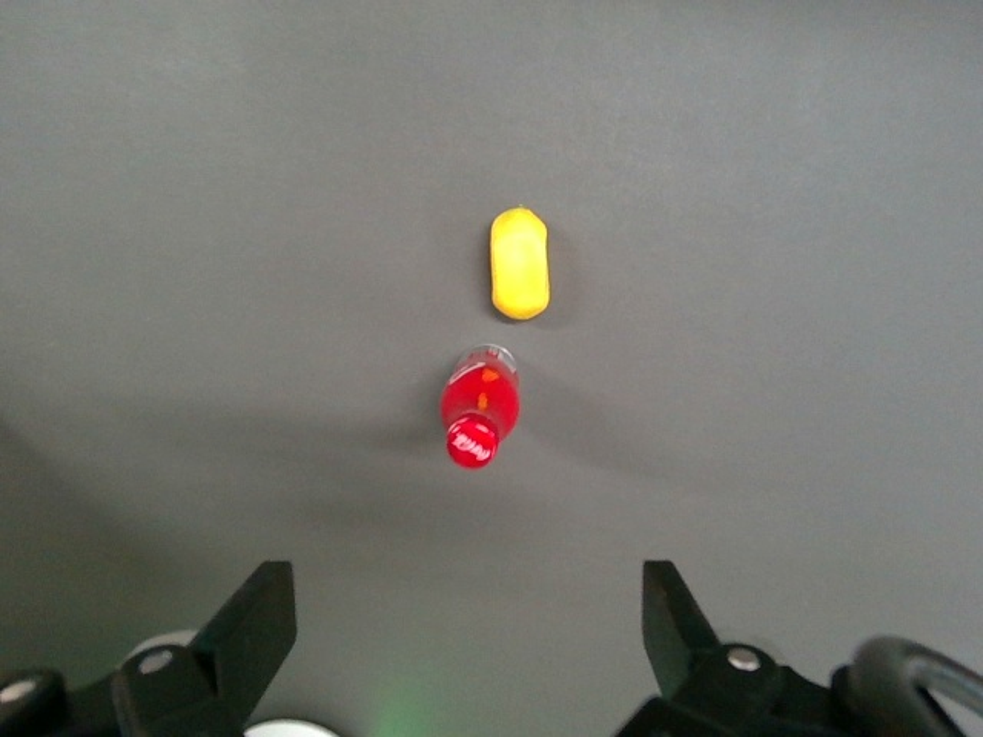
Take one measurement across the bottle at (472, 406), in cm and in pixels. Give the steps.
Physical size ≈ 4.9 cm
Edges: (441, 406), (518, 406)
Size in the image = 518 - 441 = 77 px
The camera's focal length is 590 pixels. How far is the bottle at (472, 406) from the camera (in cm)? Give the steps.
Distance = focal length * physical size / size in the image = 590 * 4.9 / 77 = 37.5 cm
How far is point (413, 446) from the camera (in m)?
0.508
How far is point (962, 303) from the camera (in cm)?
48.4
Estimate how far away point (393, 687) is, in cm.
55.3
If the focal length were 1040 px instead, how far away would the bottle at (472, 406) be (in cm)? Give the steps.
Distance = focal length * physical size / size in the image = 1040 * 4.9 / 77 = 66.2 cm
